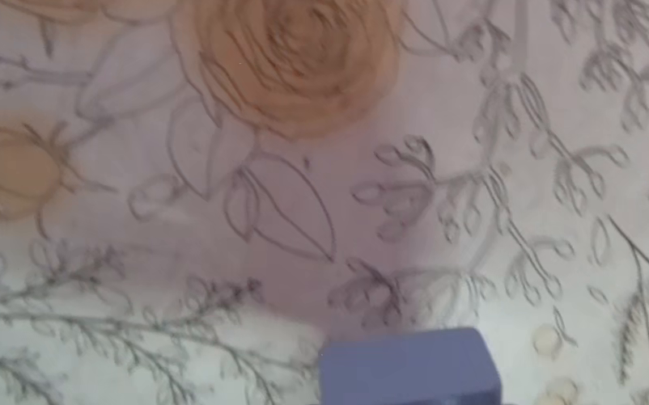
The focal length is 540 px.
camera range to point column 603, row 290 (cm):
11.7
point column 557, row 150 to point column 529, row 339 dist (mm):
42
